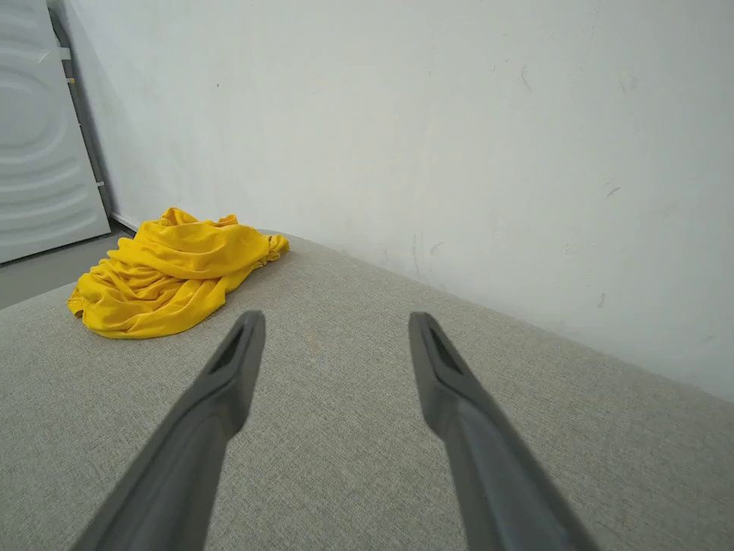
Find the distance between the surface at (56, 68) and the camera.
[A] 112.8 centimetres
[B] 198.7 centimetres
A
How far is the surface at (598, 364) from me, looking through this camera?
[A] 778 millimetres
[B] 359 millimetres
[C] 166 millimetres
B
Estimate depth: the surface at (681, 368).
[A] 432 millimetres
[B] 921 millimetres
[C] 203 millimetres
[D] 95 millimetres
A
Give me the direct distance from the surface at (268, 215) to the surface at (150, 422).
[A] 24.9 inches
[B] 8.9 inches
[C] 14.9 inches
A
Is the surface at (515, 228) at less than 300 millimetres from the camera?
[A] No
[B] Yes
A
